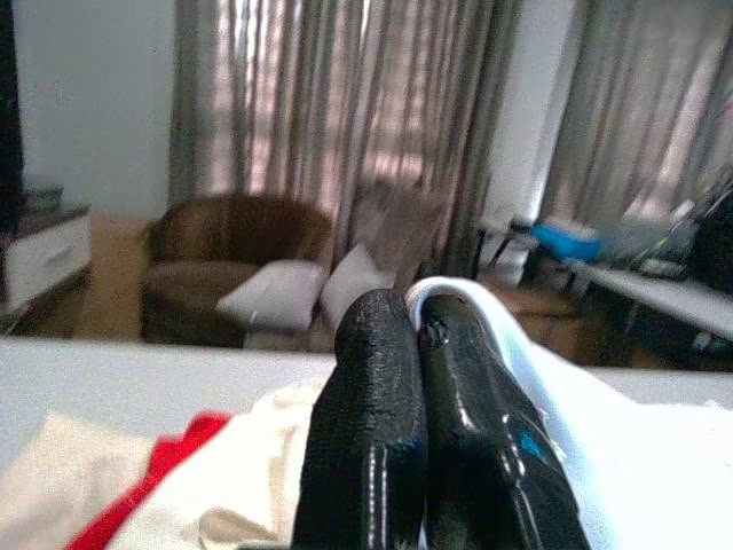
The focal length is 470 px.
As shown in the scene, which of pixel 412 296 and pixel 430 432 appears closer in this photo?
pixel 430 432

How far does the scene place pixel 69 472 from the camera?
29.7 centimetres

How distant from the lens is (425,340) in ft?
0.260

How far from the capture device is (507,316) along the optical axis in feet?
0.332

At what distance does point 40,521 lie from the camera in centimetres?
26.5

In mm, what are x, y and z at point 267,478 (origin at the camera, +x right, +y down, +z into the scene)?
(-63, 124, 286)

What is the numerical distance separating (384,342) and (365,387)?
12 mm

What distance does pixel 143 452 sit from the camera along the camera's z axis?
0.324 metres

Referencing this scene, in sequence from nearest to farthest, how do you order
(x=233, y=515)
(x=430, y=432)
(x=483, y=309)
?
(x=430, y=432)
(x=483, y=309)
(x=233, y=515)

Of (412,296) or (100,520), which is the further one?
(100,520)

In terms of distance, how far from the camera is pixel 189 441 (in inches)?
12.45

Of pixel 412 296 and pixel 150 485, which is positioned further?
pixel 150 485

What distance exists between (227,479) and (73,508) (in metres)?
0.090

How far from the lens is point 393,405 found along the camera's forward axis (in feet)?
0.206

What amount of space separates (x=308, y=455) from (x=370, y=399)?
11mm

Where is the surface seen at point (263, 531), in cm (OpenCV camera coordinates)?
(-5.8, 13.9, 25.4)

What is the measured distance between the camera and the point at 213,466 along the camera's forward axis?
0.942 feet

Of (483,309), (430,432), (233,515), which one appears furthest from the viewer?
(233,515)

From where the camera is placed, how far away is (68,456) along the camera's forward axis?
1.022ft

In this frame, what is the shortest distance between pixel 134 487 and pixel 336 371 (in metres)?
0.270

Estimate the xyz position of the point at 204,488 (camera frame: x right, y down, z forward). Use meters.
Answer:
(-0.096, 0.123, 0.271)

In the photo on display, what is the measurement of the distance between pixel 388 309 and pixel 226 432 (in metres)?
0.270

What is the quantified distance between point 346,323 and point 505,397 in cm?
3.3
